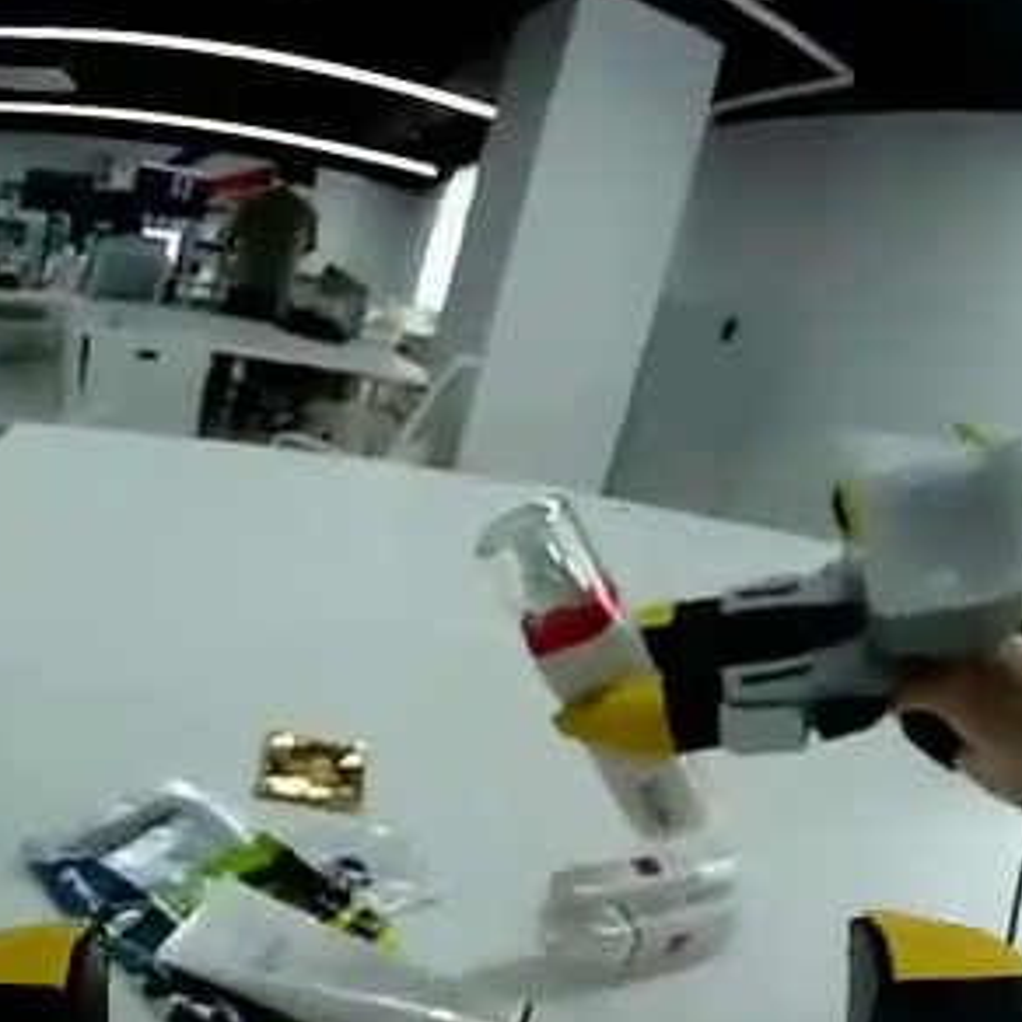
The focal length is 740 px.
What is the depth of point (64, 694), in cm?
43.5
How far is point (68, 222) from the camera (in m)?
4.369
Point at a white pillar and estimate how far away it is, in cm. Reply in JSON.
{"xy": [607, 82], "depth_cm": 249.8}
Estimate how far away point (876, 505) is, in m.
0.224
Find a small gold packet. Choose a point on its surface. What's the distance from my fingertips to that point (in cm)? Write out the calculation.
Where the fingertips would meet: at (463, 878), depth: about 12.4 cm
Small gold packet: at (302, 768), depth: about 44.2 cm
Ahead = object depth - fingertip depth = 44.2 - 12.4 = 31.8 cm
Right of the fingertips: about -10.6 cm
Down from the fingertips: about 5.8 cm
Straight-line distance = sqrt(ahead^2 + right^2 + down^2) = sqrt(31.8^2 + (-10.6)^2 + 5.8^2) = 34.0 cm
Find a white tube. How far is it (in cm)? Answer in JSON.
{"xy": [246, 943], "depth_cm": 29.1}
